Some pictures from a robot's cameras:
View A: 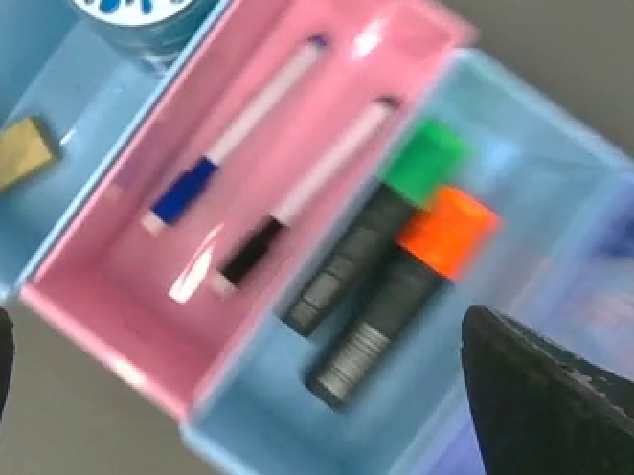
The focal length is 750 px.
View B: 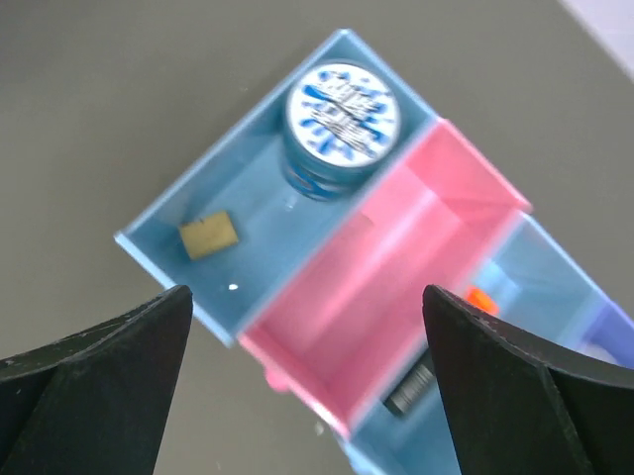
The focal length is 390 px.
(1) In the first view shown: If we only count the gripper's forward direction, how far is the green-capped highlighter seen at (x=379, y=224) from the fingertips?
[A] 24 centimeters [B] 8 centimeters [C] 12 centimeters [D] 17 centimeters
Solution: [C]
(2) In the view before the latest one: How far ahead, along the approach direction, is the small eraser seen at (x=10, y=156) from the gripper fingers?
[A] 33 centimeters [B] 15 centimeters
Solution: [B]
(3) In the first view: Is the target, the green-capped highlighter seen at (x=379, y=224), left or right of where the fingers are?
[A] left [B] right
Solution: [B]
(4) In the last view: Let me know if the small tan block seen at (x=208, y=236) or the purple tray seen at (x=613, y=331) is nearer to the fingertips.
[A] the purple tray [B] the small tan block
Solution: [B]
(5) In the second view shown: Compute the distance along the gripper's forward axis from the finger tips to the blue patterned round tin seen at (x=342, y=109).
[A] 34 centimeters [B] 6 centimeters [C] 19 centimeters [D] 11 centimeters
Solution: [D]
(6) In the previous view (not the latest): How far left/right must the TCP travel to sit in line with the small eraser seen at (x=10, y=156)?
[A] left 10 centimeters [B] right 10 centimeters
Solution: [A]
